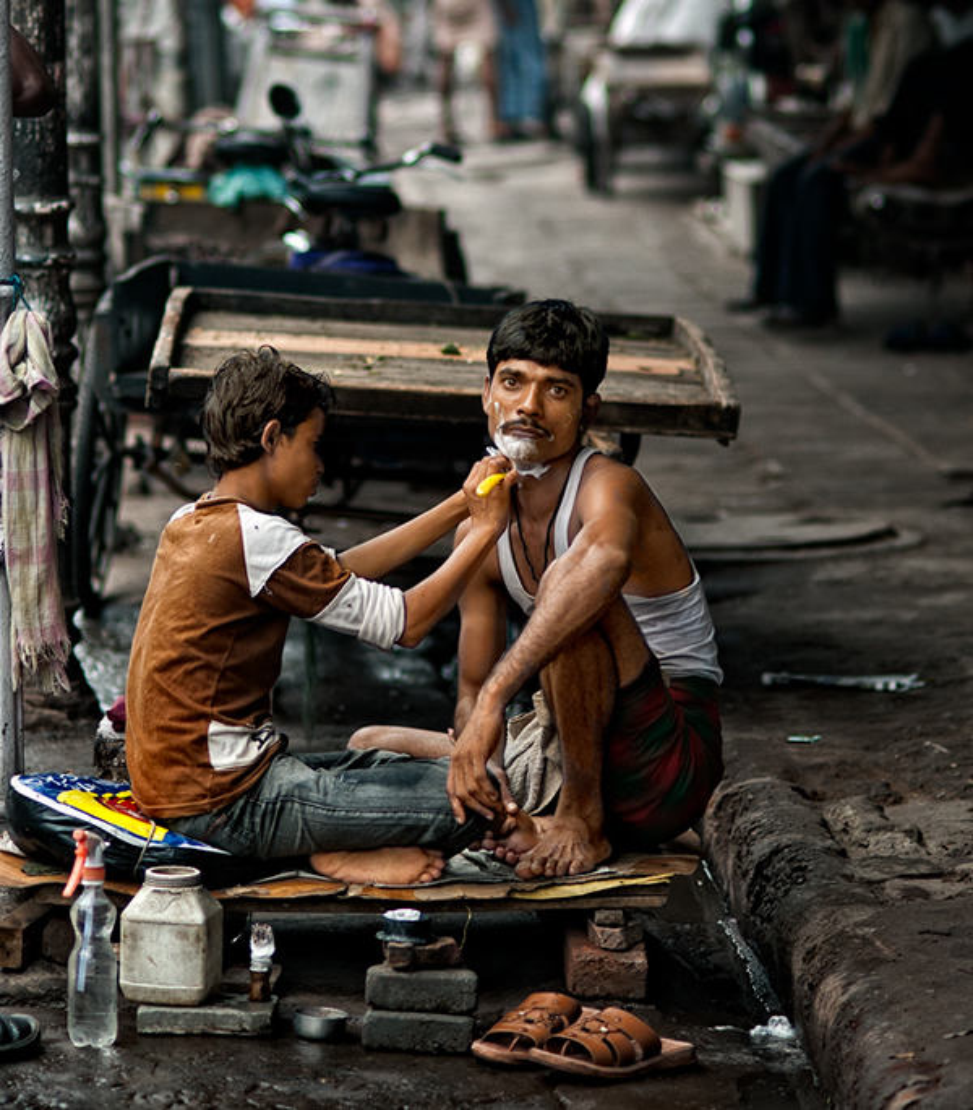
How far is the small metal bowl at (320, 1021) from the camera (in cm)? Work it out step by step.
Edges: (292, 1021), (347, 1021)
Real size ≈ 10.8 cm
Size in pixels = 347 − 292 = 55 px
Focal length ≈ 3490 px
Depth = focal length × real size ÷ size in pixels = 3490 × 10.8 ÷ 55 = 685.3 cm
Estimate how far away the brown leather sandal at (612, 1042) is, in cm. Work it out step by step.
Edges: (529, 1051), (695, 1051)
Real size ≈ 31.6 cm
Size in pixels = 695 − 529 = 166 px
Depth = focal length × real size ÷ size in pixels = 3490 × 31.6 ÷ 166 = 664.4 cm
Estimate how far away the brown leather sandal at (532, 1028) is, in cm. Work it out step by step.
Edges: (487, 1061), (567, 995)
Real size ≈ 20.1 cm
Size in pixels = √((567 − 487)² + (1061 − 995)²) = 104 px
Depth = focal length × real size ÷ size in pixels = 3490 × 20.1 ÷ 104 = 674.5 cm
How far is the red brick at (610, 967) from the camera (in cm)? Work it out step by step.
Edges: (563, 963), (648, 963)
Real size ≈ 17.6 cm
Size in pixels = 648 − 563 = 85 px
Depth = focal length × real size ÷ size in pixels = 3490 × 17.6 ÷ 85 = 722.6 cm
